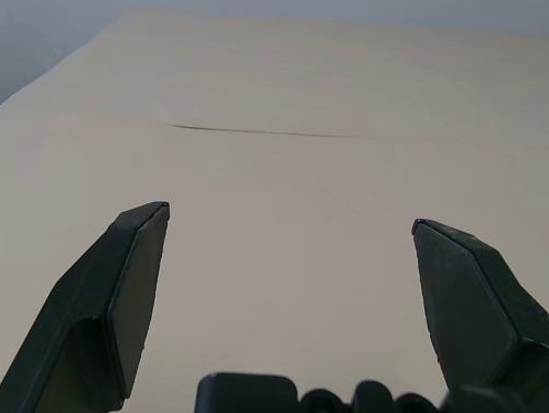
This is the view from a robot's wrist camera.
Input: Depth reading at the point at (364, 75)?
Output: 0.518 m.
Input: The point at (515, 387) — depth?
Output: 0.078 m.
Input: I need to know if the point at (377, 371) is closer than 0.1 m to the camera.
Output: No.
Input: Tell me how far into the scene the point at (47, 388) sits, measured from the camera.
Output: 0.063 m.
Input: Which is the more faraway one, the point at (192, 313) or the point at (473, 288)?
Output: The point at (192, 313).
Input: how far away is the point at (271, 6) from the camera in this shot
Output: 0.866 m.
